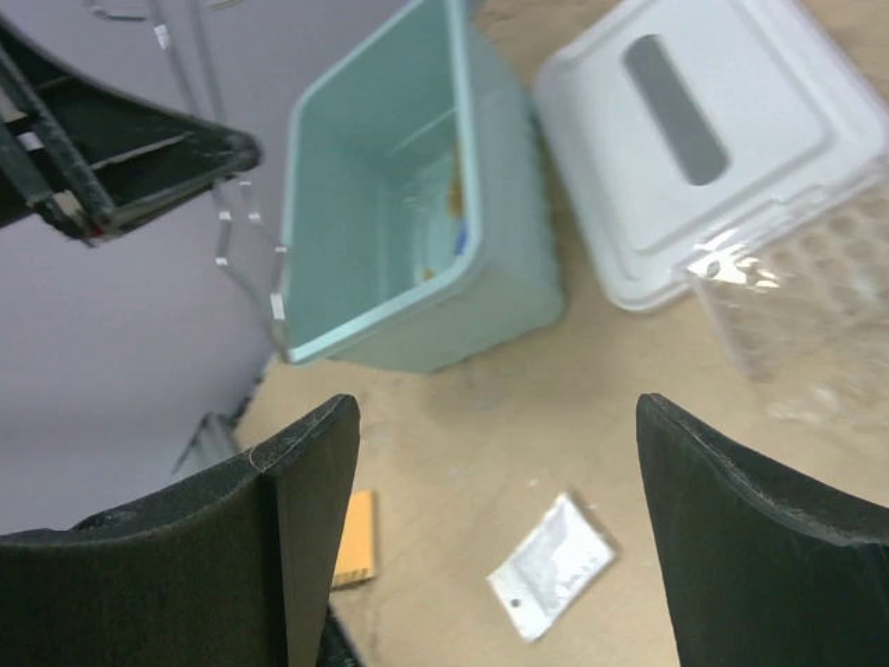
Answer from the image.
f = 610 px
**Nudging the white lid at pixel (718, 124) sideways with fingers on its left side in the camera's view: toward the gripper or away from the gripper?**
away from the gripper

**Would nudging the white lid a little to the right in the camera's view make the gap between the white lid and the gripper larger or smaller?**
larger

